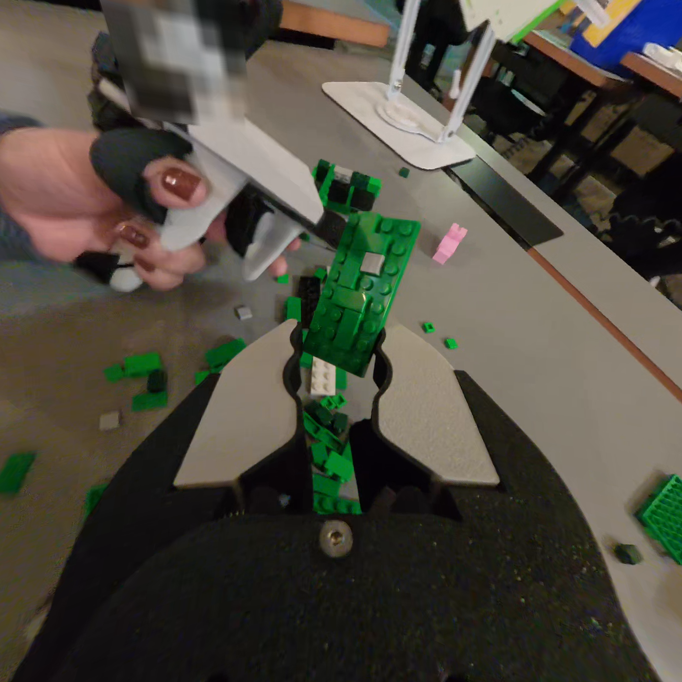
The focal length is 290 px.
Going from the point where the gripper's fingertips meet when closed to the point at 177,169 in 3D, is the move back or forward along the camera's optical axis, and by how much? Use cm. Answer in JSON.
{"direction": "back", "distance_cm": 3.7}

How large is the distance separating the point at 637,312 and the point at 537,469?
431 mm

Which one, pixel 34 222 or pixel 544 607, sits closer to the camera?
pixel 544 607

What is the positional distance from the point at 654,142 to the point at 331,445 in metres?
4.14

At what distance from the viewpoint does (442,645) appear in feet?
0.13

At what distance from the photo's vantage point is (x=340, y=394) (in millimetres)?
188

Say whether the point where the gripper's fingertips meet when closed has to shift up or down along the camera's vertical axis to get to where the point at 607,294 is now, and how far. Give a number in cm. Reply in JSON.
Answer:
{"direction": "up", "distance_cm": 4.8}

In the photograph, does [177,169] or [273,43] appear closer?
[177,169]

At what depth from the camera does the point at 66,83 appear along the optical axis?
276 mm

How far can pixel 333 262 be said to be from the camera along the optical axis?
123 millimetres

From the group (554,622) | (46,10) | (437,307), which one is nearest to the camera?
(554,622)

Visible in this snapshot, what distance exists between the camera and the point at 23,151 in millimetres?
122

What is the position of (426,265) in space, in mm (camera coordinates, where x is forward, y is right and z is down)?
(285, 85, -75)

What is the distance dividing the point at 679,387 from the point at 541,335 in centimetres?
16.3

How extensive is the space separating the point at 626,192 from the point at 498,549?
1.94 m

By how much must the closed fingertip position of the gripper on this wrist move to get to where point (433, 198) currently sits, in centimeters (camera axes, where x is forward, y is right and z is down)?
(21.3, 11.7, -16.9)

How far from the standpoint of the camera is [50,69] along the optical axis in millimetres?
280

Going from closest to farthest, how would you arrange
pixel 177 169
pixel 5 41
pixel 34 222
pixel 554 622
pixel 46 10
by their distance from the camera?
pixel 554 622
pixel 177 169
pixel 34 222
pixel 5 41
pixel 46 10

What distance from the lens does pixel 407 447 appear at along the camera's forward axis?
0.228 feet

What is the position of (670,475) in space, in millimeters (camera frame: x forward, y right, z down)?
(231, 266, 108)

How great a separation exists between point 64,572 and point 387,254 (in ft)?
0.39

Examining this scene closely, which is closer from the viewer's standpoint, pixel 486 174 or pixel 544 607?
pixel 544 607

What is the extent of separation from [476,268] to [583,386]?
14.8cm

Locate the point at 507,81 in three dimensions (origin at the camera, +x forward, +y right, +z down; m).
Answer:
(1.945, 1.131, -1.764)

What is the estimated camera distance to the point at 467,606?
1.66 inches

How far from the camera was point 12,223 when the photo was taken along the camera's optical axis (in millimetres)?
144

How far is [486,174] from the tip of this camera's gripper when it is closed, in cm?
44.2
